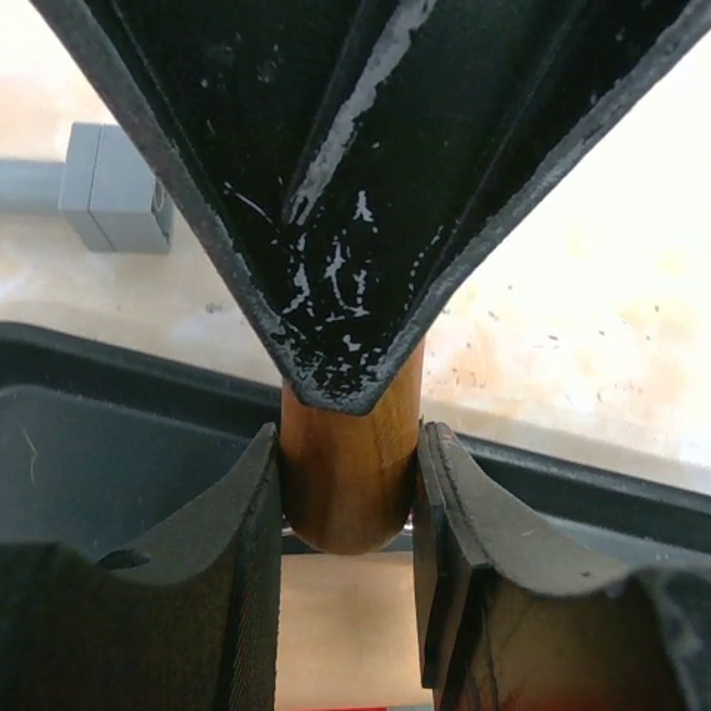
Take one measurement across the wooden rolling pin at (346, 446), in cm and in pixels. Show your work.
Real size ≈ 2.6 cm
Endpoints: (280, 444), (414, 450)
Size in the image = sqrt((414 - 280)^2 + (450 - 444)^2) = 134 px
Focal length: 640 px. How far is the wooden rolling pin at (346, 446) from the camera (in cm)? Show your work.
Distance from the camera = focal length * real size / size in the image = 640 * 2.6 / 134 = 12.4 cm
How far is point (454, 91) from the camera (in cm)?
6.8
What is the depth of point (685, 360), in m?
0.236
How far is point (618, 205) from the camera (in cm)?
25.2
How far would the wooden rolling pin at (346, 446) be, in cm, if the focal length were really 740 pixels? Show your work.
Distance from the camera = focal length * real size / size in the image = 740 * 2.6 / 134 = 14.4 cm
